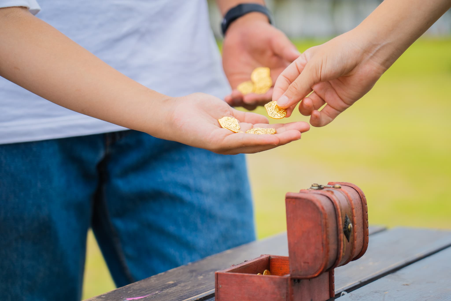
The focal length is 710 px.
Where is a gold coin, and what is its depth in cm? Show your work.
Location: (261, 131)
Edges: (246, 131), (275, 131)
Apparent size = 275 − 246 = 29 px
Physical size ≈ 3.3 cm
Depth = focal length × physical size / apparent size = 710 × 3.3 / 29 = 80.8 cm
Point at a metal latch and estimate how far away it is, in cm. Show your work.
Location: (324, 186)
Edges: (308, 188), (341, 186)
Apparent size = √((341 − 308)² + (188 − 186)²) = 33 px
Physical size ≈ 3.3 cm
Depth = focal length × physical size / apparent size = 710 × 3.3 / 33 = 71.0 cm
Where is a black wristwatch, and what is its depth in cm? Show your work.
Location: (242, 12)
Edges: (222, 20), (265, 7)
Apparent size = √((265 − 222)² + (20 − 7)²) = 45 px
Physical size ≈ 6.6 cm
Depth = focal length × physical size / apparent size = 710 × 6.6 / 45 = 104.1 cm
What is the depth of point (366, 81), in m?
0.823
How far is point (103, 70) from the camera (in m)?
0.768
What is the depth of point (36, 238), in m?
0.881
